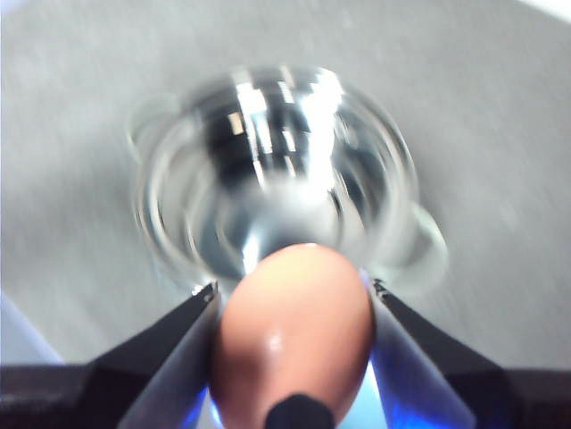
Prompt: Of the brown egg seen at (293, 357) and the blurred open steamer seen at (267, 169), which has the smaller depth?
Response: the brown egg

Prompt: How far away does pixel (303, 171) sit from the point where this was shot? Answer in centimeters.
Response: 44.1cm

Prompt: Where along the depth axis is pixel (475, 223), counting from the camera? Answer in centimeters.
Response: 46.3cm

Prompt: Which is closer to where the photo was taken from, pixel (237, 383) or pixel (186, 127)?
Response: pixel (237, 383)

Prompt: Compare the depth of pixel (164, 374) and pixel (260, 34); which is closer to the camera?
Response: pixel (164, 374)

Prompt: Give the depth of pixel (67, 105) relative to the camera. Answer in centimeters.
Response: 54.7cm

